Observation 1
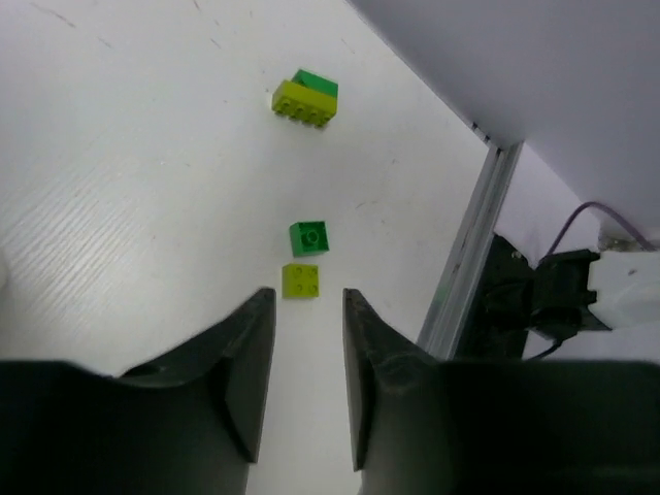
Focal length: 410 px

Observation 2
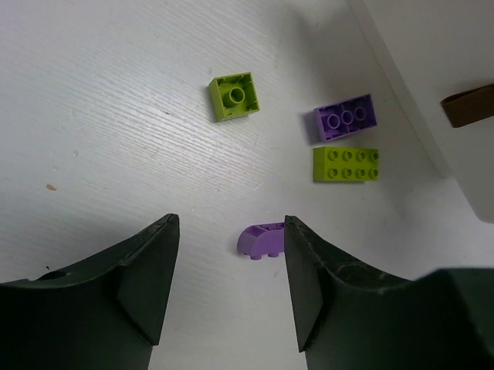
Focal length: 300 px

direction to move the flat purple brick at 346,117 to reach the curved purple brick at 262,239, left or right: left
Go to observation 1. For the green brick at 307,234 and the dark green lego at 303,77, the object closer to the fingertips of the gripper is the green brick.
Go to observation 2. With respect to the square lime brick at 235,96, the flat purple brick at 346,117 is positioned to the right in the frame.
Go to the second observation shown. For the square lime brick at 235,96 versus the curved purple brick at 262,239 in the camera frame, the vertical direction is up.
